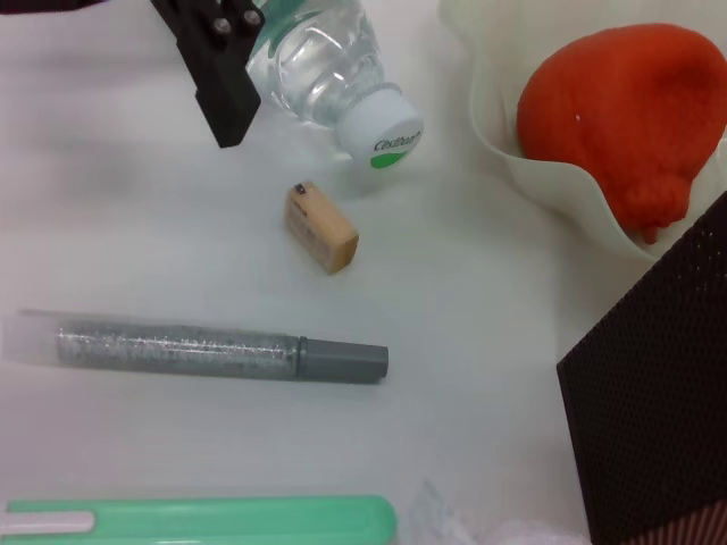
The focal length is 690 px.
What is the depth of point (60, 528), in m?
0.198
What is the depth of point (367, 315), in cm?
26.7
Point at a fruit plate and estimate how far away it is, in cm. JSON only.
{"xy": [511, 34], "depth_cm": 33.7}
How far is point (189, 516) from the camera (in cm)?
20.8
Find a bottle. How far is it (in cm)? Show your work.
Pixel: (314, 63)
Opposite edges: (281, 105), (378, 53)
Span in pixels = sqrt((378 - 281)^2 + (105 - 53)^2) = 110 px
True span: about 4.6 cm
Distance = focal length * true span / span in pixels = 690 * 4.6 / 110 = 28.9 cm
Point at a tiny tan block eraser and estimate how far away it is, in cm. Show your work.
Pixel: (314, 218)
Opposite edges: (289, 192), (350, 260)
Span in pixels = sqrt((350 - 289)^2 + (260 - 192)^2) = 91 px
True span: about 3.5 cm
Distance = focal length * true span / span in pixels = 690 * 3.5 / 91 = 26.5 cm
